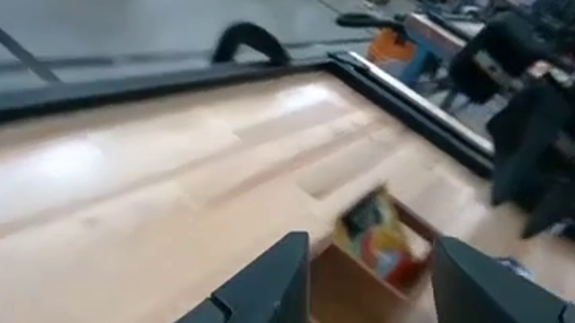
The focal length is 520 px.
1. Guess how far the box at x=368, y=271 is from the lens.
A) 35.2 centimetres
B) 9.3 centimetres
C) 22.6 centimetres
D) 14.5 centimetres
A
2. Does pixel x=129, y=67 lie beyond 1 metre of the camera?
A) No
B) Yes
B
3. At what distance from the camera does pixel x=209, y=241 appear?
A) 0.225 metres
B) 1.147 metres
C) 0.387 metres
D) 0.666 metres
C
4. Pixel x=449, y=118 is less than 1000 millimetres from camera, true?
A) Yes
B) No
A
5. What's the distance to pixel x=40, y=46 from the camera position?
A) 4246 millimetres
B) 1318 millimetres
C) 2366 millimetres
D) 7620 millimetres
C
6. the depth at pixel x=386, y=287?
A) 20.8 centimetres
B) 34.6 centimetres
B
